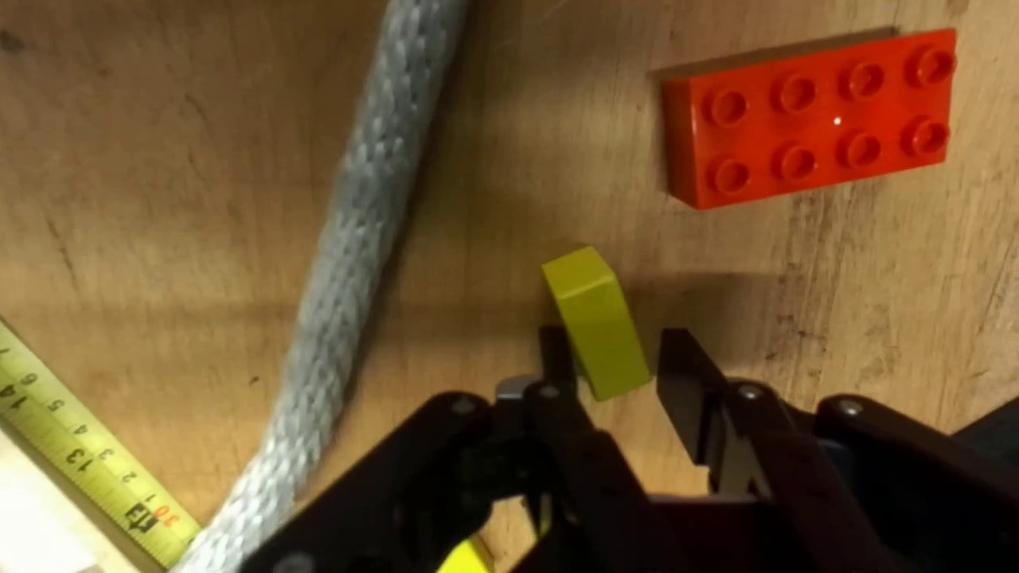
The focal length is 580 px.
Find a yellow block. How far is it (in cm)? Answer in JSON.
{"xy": [606, 333], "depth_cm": 15.0}
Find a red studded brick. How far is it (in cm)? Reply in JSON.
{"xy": [812, 118], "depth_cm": 13.9}
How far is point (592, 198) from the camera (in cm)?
16.1
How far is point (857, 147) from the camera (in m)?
0.141
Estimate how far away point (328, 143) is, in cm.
15.0
